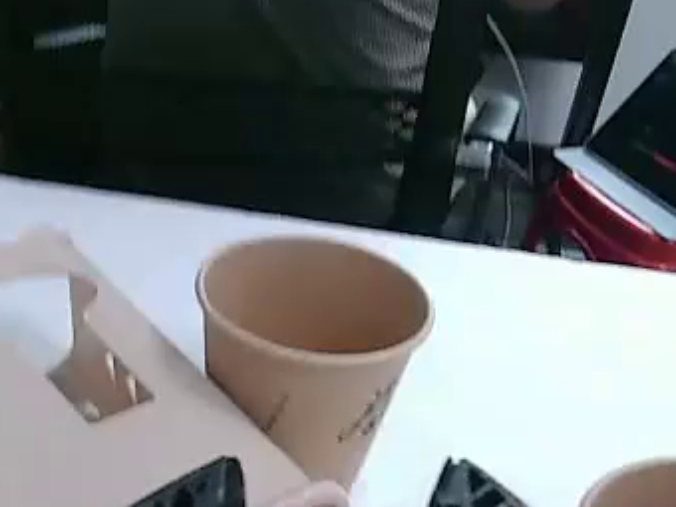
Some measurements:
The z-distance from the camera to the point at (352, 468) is 0.295 m.
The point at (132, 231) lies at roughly 0.463 m from the camera.
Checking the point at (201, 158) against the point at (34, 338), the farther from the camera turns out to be the point at (201, 158).
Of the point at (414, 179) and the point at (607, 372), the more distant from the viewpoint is the point at (414, 179).
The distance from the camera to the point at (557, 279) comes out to 0.459 m.
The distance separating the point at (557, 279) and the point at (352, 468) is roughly 0.202 m.
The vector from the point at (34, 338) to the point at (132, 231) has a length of 0.099 m.
